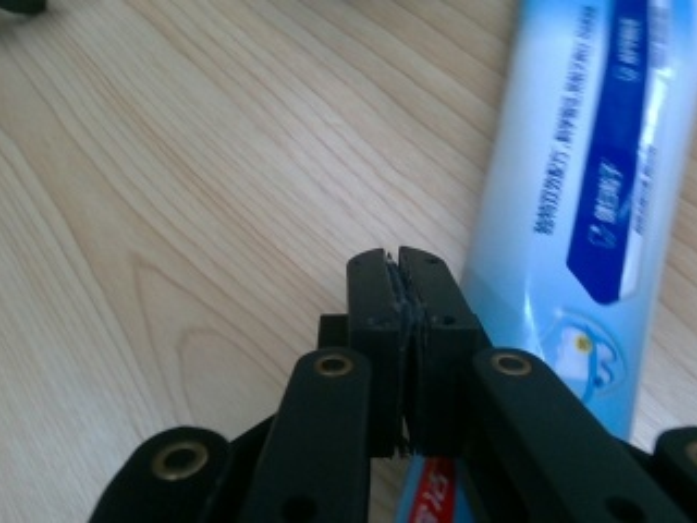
Comparing the tube @ (597, 186) with the spot at pixel (216, 380), the nearer to the camera is the tube @ (597, 186).
Comparing the spot at pixel (7, 417) with the spot at pixel (517, 277), the nearer to the camera is the spot at pixel (517, 277).
Along the camera's viewing axis, the spot at pixel (184, 397) is 0.127 m out.
From where the picture was taken, the spot at pixel (125, 402) is about 0.129 m away.
The photo places the spot at pixel (264, 382) at a depth of 0.125 m.
